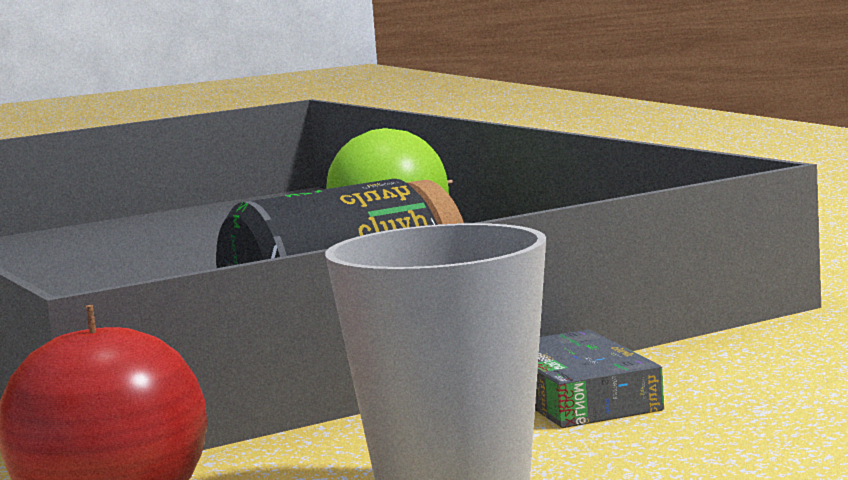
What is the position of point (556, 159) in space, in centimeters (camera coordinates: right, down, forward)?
(8.3, -5.1, 104.8)

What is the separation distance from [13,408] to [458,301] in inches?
6.54

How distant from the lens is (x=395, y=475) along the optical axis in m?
0.598

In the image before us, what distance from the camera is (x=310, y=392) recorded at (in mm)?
721

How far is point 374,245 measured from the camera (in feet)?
2.078

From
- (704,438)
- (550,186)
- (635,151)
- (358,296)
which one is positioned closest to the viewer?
(358,296)

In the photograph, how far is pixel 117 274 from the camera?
3.514 feet

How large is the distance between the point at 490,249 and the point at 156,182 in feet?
2.327

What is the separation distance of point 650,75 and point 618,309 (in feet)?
9.492

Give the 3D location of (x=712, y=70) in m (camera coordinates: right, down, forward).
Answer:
(0.633, -0.372, 3.653)

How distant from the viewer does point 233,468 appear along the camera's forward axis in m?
0.672

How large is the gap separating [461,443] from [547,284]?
19.9cm

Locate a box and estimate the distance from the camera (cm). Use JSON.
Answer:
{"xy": [594, 380], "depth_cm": 69.2}

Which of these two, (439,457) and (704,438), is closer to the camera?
(439,457)

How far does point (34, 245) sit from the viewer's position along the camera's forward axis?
47.25 inches

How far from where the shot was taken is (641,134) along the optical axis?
1.558 meters

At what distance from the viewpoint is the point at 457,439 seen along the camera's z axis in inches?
23.05

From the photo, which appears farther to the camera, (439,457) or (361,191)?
(361,191)
